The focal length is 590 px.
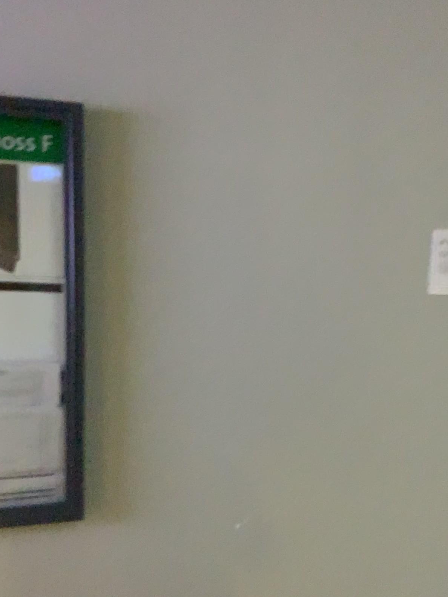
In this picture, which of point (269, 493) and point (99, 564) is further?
point (269, 493)

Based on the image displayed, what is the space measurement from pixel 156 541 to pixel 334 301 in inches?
36.0

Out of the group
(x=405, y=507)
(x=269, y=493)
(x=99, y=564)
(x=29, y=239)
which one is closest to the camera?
(x=29, y=239)

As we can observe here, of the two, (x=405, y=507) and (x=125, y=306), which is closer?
(x=125, y=306)

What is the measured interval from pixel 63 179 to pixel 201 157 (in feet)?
1.30

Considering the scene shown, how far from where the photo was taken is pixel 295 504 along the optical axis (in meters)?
1.87

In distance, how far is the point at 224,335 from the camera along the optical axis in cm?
178

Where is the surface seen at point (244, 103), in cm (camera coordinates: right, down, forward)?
(6, -57, 175)

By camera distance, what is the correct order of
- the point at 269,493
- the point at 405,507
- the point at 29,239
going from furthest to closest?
the point at 405,507
the point at 269,493
the point at 29,239

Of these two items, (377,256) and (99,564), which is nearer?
(99,564)

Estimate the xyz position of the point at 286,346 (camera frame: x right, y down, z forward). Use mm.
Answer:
(195, 150, 1830)

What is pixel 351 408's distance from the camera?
1902 millimetres

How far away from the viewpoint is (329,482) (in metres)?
1.90

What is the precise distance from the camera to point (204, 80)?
1715 mm

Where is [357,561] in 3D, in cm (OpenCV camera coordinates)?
(45, 88, 194)

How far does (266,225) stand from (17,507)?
107 centimetres

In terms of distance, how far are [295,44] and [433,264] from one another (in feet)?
2.70

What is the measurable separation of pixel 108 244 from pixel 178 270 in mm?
213

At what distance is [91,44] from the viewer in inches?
64.0

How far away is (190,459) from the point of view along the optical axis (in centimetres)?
177

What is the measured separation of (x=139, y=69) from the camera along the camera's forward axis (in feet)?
5.46

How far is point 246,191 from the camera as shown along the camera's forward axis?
1.77m

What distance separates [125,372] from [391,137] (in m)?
1.10
